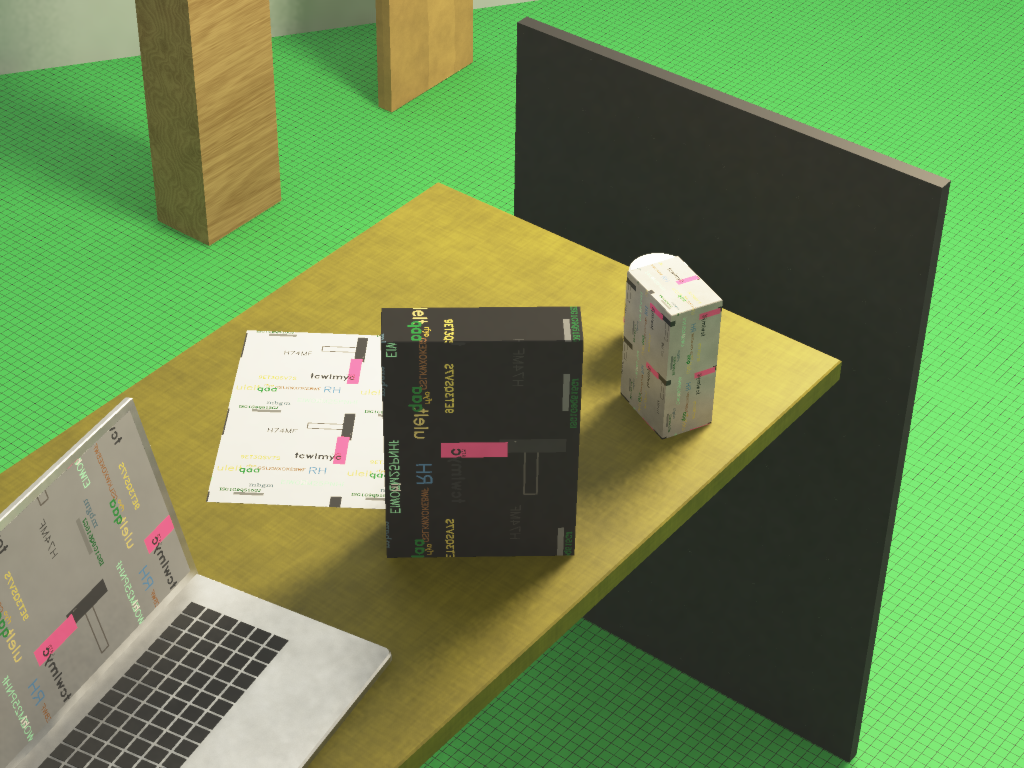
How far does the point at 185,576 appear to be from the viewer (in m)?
2.127

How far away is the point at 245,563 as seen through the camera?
217.2 cm

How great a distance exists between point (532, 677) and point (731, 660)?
295 mm

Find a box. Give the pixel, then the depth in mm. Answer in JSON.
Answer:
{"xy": [670, 346], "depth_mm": 2256}

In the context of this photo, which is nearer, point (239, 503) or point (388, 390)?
point (388, 390)

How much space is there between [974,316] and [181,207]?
1464 millimetres

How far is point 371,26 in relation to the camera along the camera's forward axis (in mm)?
4705

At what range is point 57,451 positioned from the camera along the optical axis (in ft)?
7.560

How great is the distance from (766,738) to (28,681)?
141.2cm

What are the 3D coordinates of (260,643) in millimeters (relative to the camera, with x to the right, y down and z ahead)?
(-239, 247, 2066)

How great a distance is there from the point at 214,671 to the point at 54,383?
1.766m

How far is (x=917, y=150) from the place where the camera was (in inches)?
170.74

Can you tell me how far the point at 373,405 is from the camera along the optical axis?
93.42 inches

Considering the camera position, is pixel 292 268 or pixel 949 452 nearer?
pixel 949 452

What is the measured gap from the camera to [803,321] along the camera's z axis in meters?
2.696

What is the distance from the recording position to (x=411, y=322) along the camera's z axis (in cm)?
203.8

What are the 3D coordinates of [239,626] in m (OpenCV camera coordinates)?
(-0.262, 0.233, 2.083)

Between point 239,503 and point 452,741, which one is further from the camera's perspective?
point 452,741
